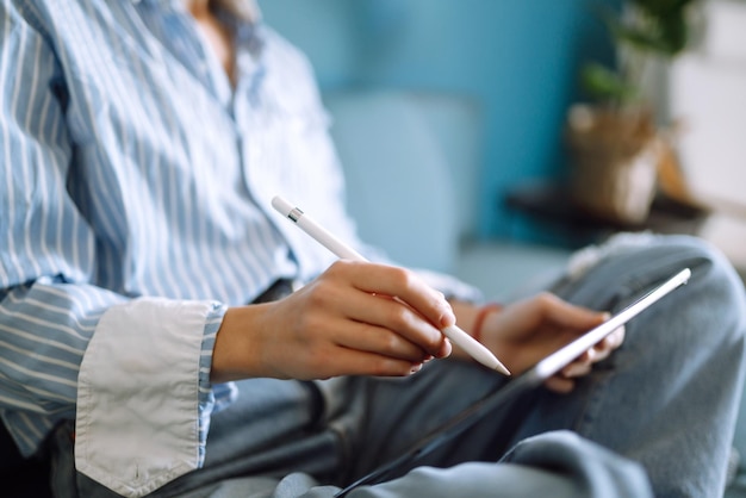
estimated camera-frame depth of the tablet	0.549 m.
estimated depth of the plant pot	1.477 m.
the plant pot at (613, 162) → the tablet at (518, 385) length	0.979 m.
